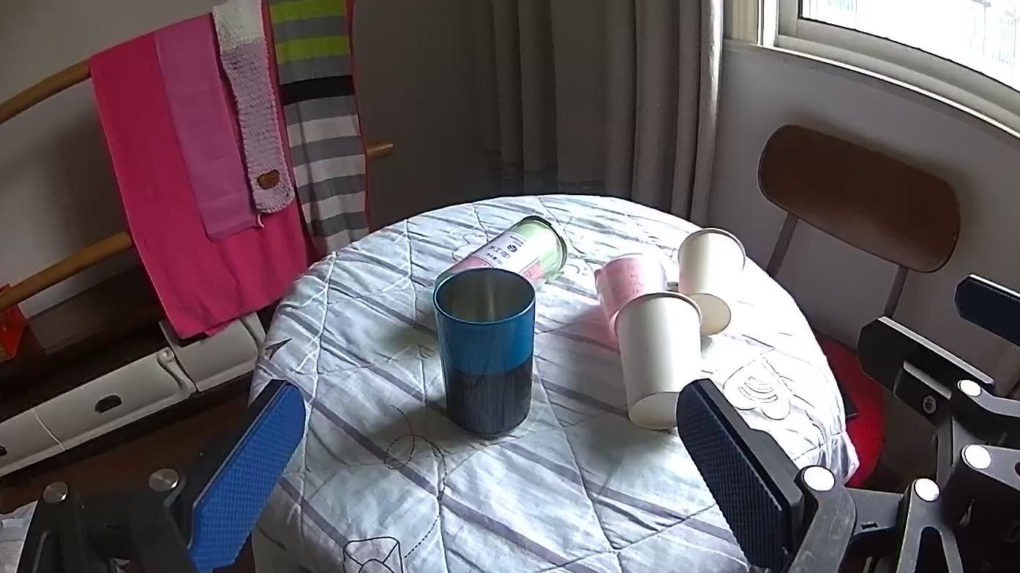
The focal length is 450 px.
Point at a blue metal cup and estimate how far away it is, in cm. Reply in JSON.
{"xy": [483, 308], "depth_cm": 30.1}
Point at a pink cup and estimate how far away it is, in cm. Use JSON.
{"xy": [625, 278], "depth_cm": 37.5}
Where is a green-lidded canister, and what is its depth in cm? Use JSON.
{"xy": [532, 248], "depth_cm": 42.8}
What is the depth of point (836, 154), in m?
0.634
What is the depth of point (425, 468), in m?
0.288
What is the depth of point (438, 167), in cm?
162.1
